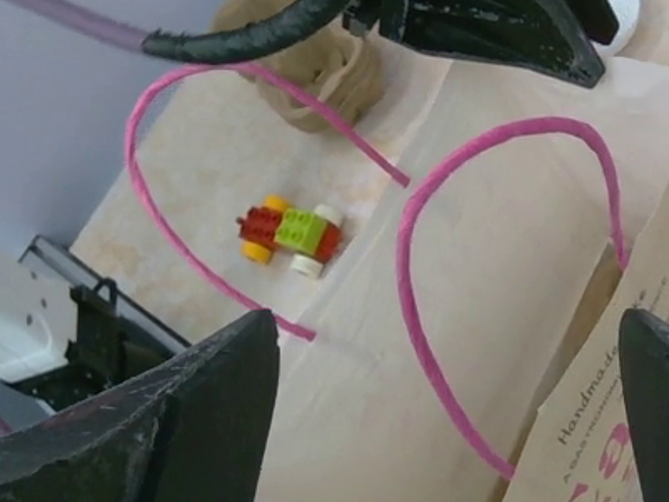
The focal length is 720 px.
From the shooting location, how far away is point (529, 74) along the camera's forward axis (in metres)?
0.293

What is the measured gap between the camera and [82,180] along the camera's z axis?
0.928 m

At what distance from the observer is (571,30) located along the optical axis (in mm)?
247

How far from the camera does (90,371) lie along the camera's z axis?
0.593 m

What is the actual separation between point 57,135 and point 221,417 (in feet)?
2.754

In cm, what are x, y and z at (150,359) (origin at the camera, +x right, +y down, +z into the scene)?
(-15.4, 9.3, 67.0)

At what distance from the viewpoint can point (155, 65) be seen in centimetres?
92.9

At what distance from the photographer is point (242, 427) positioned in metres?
0.127

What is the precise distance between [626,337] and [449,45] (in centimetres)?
16.9

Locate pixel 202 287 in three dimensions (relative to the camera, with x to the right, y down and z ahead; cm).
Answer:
(-12.2, 3.4, 73.3)

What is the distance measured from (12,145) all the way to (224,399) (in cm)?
82.4

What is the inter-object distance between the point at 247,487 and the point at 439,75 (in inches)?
23.06

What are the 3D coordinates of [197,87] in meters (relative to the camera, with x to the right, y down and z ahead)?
(-0.153, -0.189, 0.867)

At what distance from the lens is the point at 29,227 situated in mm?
911

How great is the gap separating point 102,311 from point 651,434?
1.834 feet

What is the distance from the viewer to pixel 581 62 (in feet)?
0.843

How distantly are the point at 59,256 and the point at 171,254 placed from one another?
0.172 meters

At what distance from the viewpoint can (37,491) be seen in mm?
71
